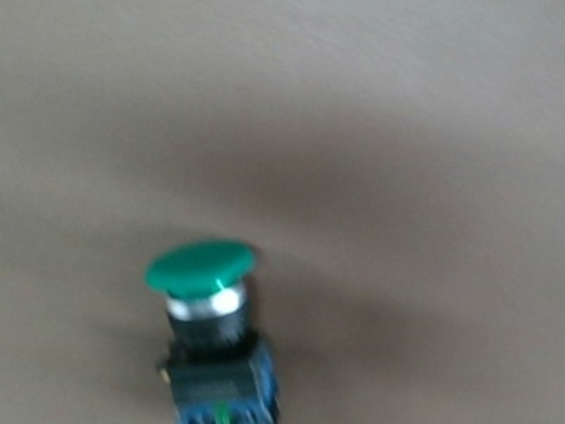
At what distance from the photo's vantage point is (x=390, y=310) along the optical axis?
0.862 feet

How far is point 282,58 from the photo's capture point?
0.25 meters

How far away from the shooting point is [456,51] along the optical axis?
0.789 feet

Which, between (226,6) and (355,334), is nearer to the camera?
(226,6)

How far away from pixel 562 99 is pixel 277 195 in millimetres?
112

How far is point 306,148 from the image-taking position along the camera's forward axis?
0.829 ft

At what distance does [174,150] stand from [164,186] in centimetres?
1.5

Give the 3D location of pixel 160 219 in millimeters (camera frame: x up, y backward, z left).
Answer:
(-3, -264, 46)

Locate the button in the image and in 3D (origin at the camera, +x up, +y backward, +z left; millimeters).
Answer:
[214, 357], at (-52, -245, 24)

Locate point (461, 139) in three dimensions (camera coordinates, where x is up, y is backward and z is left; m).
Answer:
(0.027, -0.247, -0.067)

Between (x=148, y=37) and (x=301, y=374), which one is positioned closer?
(x=148, y=37)

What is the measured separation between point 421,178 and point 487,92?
0.04 metres

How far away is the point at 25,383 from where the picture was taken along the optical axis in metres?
0.28

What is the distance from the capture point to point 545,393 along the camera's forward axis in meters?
0.26

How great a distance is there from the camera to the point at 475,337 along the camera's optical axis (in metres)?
0.26

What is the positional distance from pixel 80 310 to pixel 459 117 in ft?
0.55

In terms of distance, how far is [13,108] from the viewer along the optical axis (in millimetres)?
260
